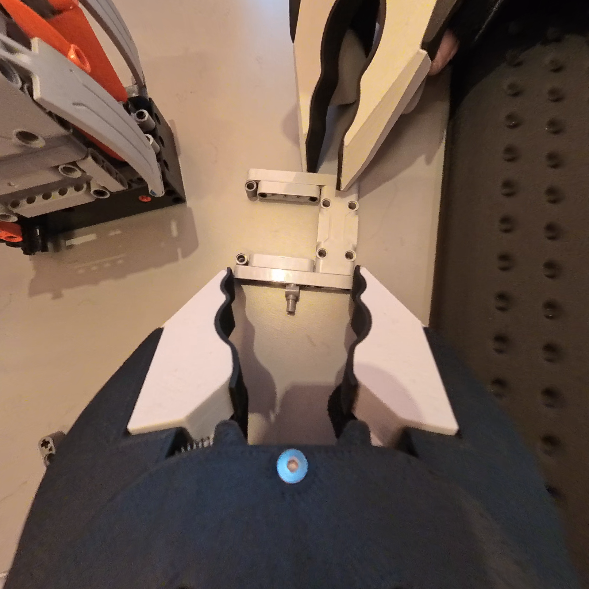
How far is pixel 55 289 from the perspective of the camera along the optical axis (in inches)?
6.09

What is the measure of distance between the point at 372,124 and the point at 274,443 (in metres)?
0.174

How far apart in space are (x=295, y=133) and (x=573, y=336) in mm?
196

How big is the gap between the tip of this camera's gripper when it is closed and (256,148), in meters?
0.089

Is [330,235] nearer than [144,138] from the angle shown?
No

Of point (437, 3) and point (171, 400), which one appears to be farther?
point (437, 3)

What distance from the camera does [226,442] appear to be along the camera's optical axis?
56 millimetres

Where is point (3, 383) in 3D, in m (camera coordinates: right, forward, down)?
(-0.172, 0.146, 0.052)

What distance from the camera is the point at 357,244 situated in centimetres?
15.5

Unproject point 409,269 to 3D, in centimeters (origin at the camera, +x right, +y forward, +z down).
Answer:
(7.1, 15.2, -1.5)

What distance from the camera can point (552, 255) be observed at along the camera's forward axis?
0.428 feet

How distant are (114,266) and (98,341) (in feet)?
0.154

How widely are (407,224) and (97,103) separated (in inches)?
6.30

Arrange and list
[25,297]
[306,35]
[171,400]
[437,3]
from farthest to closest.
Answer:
[25,297] → [306,35] → [437,3] → [171,400]

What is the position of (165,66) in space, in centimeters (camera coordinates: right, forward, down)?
(-9.4, 18.0, -16.6)

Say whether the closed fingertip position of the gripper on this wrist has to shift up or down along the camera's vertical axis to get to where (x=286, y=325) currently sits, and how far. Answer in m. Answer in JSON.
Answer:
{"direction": "down", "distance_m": 0.034}

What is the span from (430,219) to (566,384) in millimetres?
109

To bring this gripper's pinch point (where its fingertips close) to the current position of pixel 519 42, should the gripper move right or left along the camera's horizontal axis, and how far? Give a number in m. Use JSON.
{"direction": "right", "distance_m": 0.140}

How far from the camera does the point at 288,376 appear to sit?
14.4 centimetres

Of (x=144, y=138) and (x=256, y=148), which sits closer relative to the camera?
(x=144, y=138)

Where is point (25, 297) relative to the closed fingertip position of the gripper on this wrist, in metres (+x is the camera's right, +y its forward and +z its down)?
(-0.168, 0.003, 0.017)

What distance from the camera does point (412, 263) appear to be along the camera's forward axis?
15.3 centimetres

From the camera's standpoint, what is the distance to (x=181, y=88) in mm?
177

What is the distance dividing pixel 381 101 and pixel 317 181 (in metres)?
0.052

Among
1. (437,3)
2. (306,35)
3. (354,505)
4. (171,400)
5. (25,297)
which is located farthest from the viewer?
(25,297)

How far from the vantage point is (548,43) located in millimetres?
153

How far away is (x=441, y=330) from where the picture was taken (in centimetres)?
13.7
